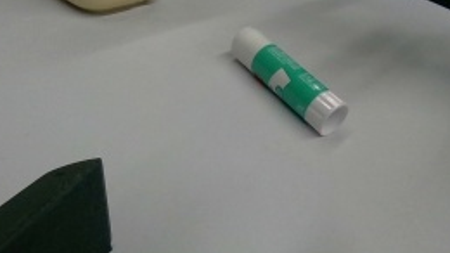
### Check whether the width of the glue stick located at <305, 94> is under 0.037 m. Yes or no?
yes

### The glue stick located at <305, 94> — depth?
Somewhere near 0.237 m.

